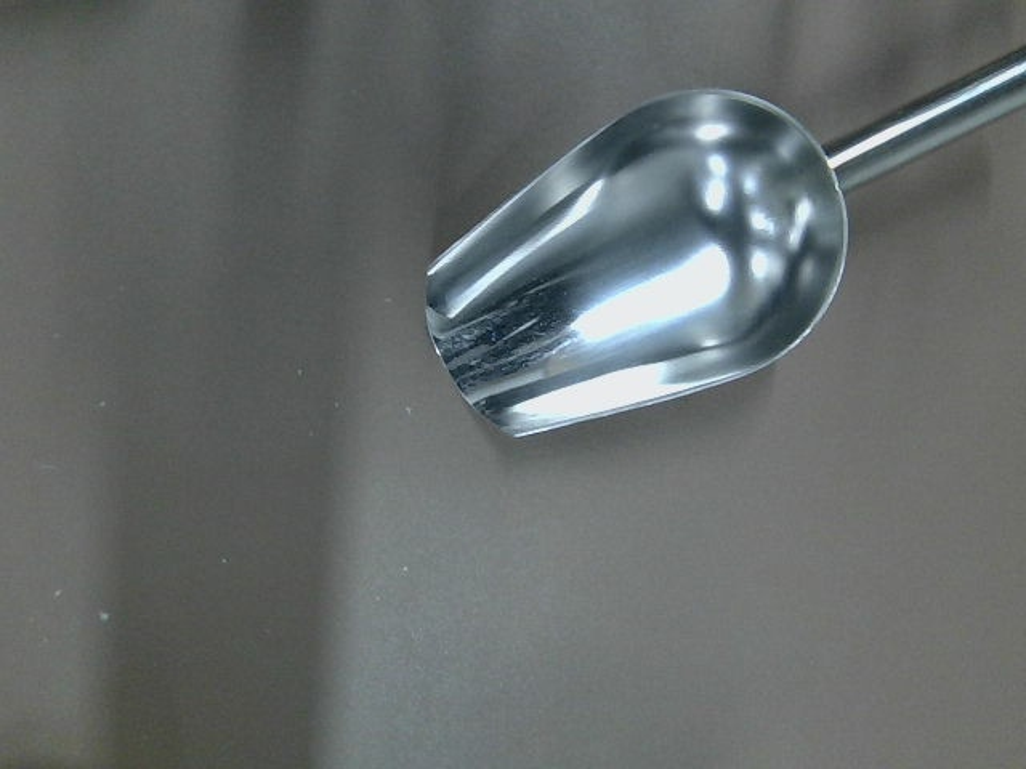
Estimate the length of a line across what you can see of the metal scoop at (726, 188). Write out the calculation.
Actual size ≈ 9.2 cm
Opposite edges: (694, 92), (781, 355)
Apparent size = √((781 - 694)² + (355 - 92)²) = 277 px
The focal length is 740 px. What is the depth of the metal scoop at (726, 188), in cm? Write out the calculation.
Distance from the camera = focal length × actual size / apparent size = 740 × 9.2 / 277 = 24.6 cm
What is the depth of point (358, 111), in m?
0.273
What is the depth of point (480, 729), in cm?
29.8
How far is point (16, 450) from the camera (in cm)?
27.9
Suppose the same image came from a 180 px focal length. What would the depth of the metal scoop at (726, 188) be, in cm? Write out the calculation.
Distance from the camera = focal length × actual size / apparent size = 180 × 9.2 / 277 = 6.0 cm
